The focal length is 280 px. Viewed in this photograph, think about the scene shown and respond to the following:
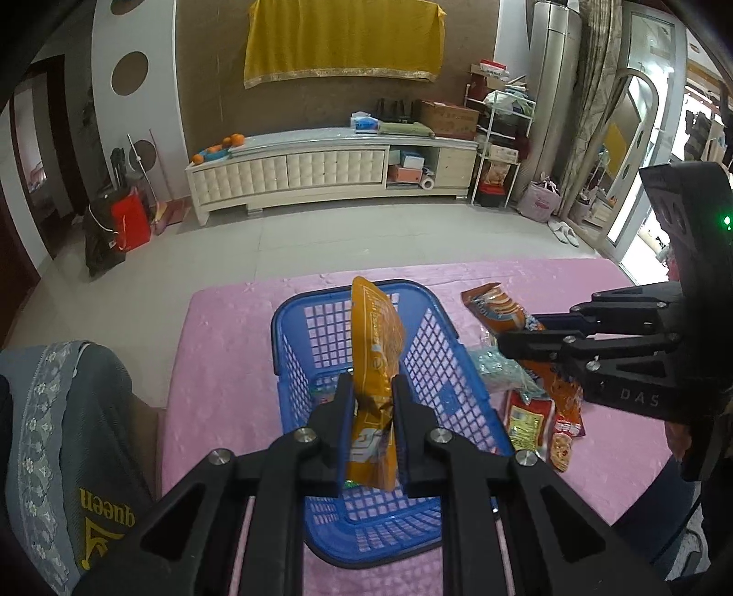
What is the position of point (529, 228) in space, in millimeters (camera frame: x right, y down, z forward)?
(1016, -506, 1542)

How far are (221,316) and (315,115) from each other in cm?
149.9

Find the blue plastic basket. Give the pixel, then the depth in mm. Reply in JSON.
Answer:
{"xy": [293, 321], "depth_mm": 283}

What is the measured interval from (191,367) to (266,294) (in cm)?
18.0

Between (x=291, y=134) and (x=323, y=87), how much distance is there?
353 millimetres

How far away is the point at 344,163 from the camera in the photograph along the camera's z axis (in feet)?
4.388

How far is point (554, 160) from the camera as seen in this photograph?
142.8 cm

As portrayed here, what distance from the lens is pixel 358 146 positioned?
4.200 feet

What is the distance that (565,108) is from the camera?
112.9 centimetres

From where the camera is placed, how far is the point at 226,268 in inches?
43.99

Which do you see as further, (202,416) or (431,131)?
(431,131)

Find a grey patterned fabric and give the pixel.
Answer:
[55,412]

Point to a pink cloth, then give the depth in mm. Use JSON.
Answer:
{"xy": [220, 366], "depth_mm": 354}

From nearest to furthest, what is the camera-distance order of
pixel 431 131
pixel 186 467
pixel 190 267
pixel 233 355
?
pixel 186 467, pixel 233 355, pixel 190 267, pixel 431 131

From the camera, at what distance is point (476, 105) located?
1.312 metres

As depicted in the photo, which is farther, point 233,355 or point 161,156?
point 161,156

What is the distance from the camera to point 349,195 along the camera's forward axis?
1480 millimetres

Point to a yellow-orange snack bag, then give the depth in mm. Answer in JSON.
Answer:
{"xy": [376, 339], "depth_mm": 117}

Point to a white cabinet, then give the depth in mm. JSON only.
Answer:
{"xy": [320, 169], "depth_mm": 1332}

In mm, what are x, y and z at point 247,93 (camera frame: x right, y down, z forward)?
(-712, -1228, 1136)

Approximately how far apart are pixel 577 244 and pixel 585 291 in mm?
1340

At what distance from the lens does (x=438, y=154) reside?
4.586 feet
